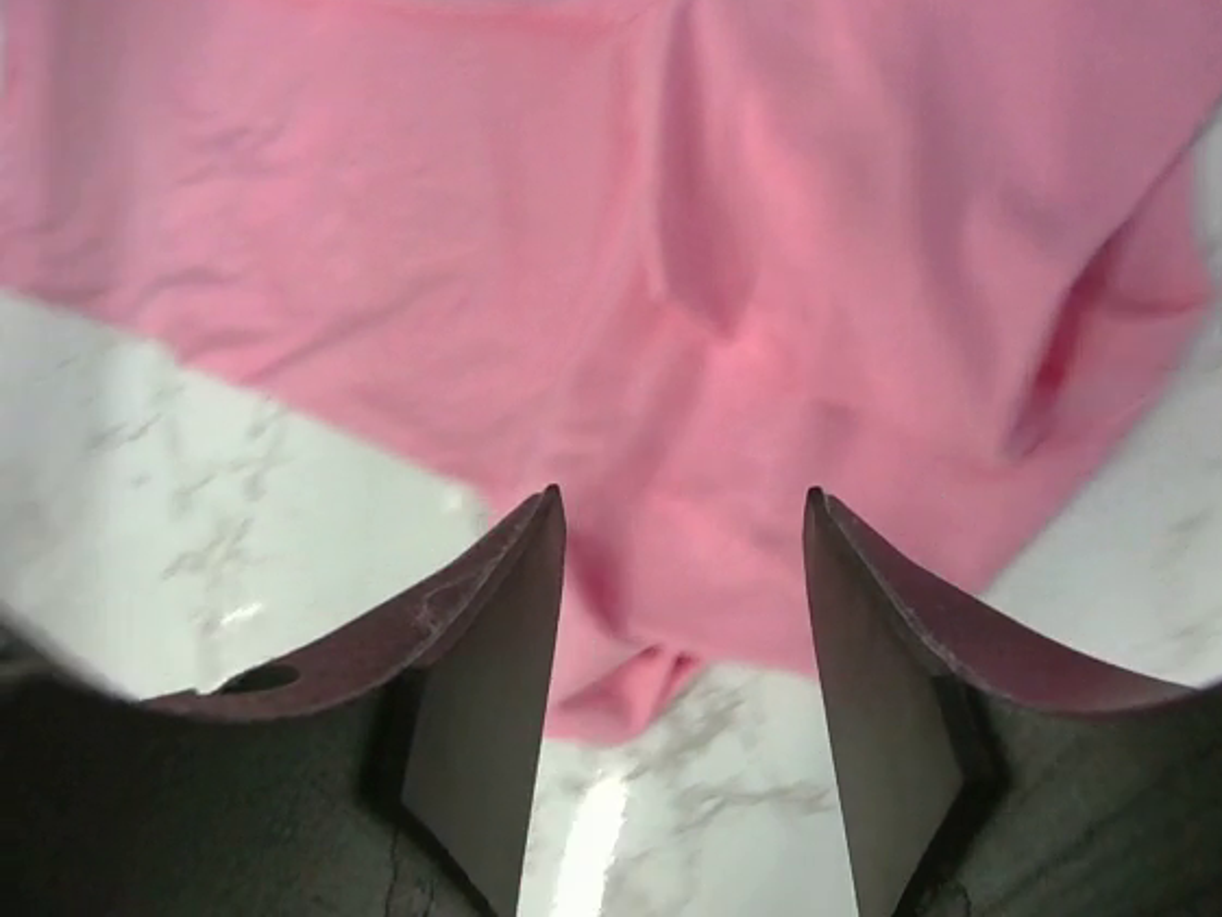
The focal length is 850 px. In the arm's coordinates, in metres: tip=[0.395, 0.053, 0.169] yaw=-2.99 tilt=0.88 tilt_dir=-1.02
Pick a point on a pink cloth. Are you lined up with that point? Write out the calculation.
Pink cloth: pixel (700, 197)
Where the gripper would land if lowered vertically: (880, 424)
Error right in the image ~ -0.067 m
Error up in the image ~ 0.081 m
Image right, in the arm's axes = (cos(yaw), sin(yaw)) = (cos(-2.99), sin(-2.99)) = (-0.989, -0.151)
Image up, in the arm's axes = (-sin(yaw), cos(yaw)) = (0.151, -0.989)
Move = error right * image right + error up * image up = -0.067 * (-0.989, -0.151) + 0.081 * (0.151, -0.989) = (0.078, -0.070) m
Goal = tip + move = (0.395, 0.053) + (0.078, -0.070) = (0.473, -0.017) m
Distance to move = sqrt(0.078**2 + (-0.070)**2) = 0.105 m
Lined up (within 0.02 m)? 0.105 >= 0.02, so no
